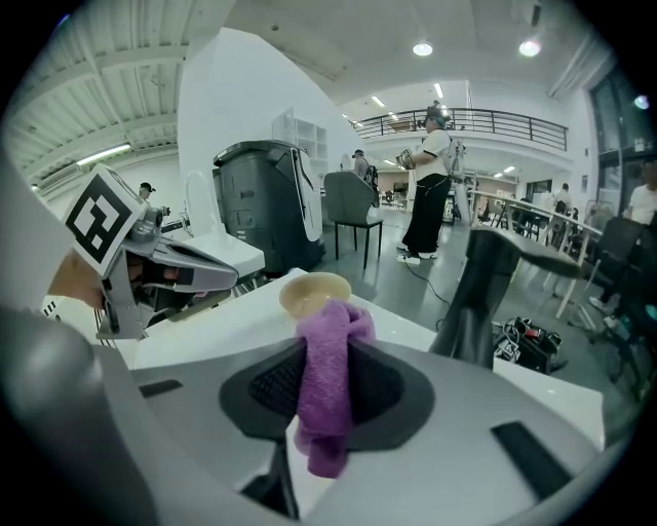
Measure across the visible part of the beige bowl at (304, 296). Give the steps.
Physical size ≈ 11.4 cm
Edge pixels: (282, 305), (344, 279)
Size in the image = √((344 − 282)² + (305 − 279)²) = 67 px
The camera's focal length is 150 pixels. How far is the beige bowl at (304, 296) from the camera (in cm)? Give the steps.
Depth = focal length × physical size / size in the image = 150 × 11.4 / 67 = 25.5 cm
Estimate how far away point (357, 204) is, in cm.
108.4
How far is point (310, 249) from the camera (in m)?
1.288
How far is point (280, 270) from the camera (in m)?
1.069
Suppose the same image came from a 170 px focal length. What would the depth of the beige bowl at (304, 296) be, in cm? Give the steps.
Depth = focal length × physical size / size in the image = 170 × 11.4 / 67 = 28.9 cm
